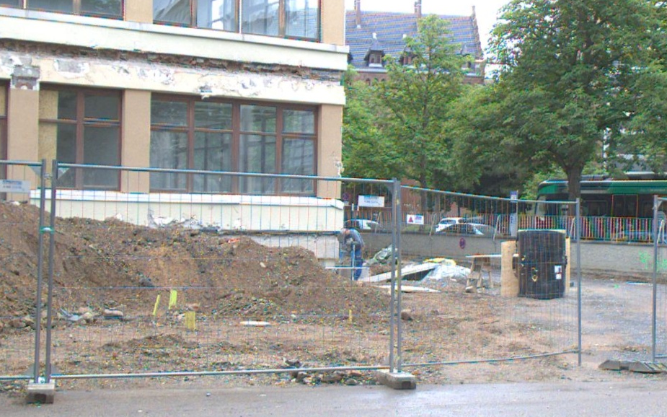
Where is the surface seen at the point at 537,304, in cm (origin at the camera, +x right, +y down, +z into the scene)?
(420, 188, 2367)

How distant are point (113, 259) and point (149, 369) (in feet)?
25.4

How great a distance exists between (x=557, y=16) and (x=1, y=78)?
25508mm

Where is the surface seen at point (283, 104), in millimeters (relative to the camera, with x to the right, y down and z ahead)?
(-1419, -2810, 33269)

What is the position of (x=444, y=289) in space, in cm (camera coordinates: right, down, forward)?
(258, 180, 2703)

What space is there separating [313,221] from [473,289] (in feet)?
23.5

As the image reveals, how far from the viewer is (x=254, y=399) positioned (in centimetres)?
1067

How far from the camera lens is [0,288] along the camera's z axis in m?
16.2

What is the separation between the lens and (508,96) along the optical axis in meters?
42.2

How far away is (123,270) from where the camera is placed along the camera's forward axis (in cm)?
1980

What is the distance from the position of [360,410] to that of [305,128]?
25581mm

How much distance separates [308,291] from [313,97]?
13.4 m

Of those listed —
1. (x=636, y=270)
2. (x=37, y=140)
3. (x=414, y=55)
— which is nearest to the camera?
(x=37, y=140)

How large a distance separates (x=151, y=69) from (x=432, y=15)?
78.2 feet

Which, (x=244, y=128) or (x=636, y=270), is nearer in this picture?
(x=636, y=270)

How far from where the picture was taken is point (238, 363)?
12788 millimetres

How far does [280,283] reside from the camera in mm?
20755

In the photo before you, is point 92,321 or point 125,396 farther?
point 92,321

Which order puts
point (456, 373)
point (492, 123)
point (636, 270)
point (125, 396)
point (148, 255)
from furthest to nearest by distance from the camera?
1. point (492, 123)
2. point (636, 270)
3. point (148, 255)
4. point (456, 373)
5. point (125, 396)

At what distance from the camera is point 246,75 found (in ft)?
107

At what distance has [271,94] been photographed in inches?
1289

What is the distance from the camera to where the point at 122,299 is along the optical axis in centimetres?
1945

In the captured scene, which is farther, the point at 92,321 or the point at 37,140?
the point at 37,140
